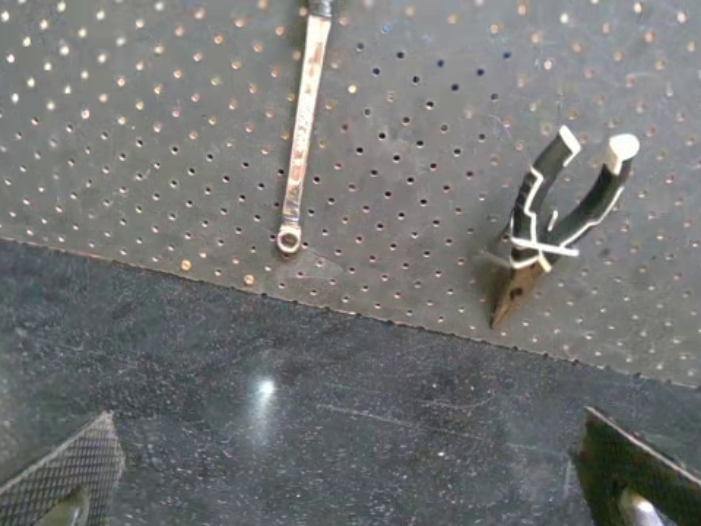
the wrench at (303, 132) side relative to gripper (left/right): Left
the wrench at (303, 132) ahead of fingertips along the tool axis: 25.0 centimeters
